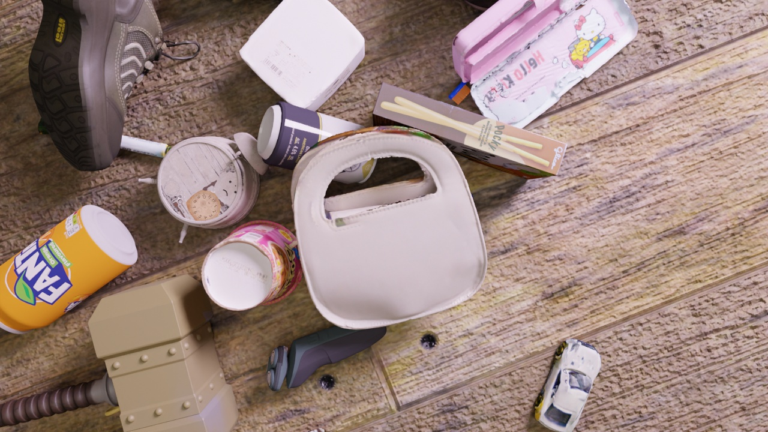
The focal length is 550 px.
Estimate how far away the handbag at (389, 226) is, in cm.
56.4
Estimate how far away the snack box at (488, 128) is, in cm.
57.3
